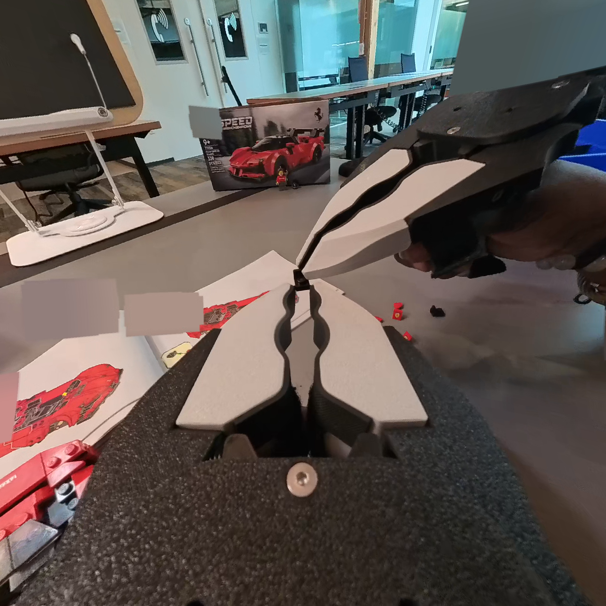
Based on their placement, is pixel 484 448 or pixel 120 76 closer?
pixel 484 448

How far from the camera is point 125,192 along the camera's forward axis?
306.9 centimetres

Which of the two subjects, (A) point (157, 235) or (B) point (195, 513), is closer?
(B) point (195, 513)

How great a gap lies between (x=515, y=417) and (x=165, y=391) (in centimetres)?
20.4

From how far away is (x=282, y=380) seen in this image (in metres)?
0.07

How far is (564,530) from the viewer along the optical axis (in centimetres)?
12.3

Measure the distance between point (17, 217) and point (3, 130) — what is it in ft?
11.67

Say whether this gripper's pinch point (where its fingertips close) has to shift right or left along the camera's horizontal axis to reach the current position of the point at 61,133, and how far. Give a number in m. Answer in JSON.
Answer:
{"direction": "left", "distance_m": 0.349}

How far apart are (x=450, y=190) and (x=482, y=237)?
38 mm

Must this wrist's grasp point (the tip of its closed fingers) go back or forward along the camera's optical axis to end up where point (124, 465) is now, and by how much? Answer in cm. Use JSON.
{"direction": "back", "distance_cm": 8.8}

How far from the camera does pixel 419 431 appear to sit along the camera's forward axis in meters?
0.06

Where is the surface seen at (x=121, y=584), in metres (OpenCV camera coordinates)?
(-0.027, 0.042, 0.038)

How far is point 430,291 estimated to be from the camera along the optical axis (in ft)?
0.86

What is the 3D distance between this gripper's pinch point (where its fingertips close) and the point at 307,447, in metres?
0.10

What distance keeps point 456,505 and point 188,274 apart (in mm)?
334

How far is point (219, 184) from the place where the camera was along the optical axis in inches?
22.19

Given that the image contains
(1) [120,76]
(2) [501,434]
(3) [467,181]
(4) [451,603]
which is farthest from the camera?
(1) [120,76]

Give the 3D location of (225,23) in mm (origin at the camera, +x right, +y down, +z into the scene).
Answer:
(-1185, -4257, 3873)

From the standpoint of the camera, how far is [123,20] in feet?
10.39

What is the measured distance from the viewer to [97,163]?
4.286ft

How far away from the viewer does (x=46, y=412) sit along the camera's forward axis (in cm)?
17.7

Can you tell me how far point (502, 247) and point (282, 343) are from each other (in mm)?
157

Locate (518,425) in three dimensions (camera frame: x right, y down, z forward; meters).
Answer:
(0.135, 0.077, 0.159)

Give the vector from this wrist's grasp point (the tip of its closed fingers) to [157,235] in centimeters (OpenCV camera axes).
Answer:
(-23.8, -10.1, 27.2)

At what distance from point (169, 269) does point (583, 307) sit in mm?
442

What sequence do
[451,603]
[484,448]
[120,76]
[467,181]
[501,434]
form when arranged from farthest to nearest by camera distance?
[120,76] → [501,434] → [467,181] → [484,448] → [451,603]
